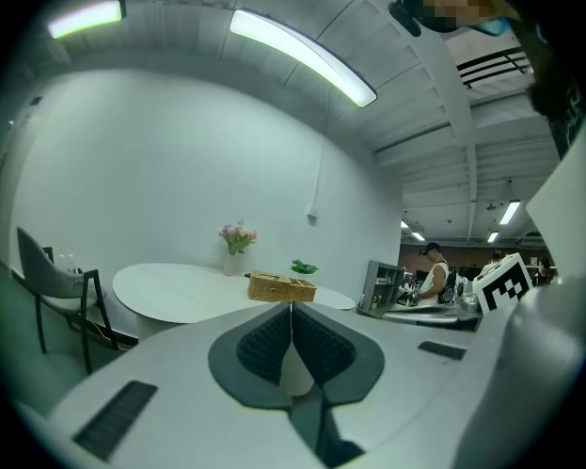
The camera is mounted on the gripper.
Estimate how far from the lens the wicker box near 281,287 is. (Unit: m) Somewhere near 0.612 meters.
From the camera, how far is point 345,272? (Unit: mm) 1505 millimeters or so.
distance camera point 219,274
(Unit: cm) The depth is 78.9 centimeters.
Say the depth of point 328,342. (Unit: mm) Estimated at 65 millimeters.
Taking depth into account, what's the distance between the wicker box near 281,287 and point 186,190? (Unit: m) Best guess: 0.878 meters.
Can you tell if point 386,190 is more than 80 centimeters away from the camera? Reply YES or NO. YES
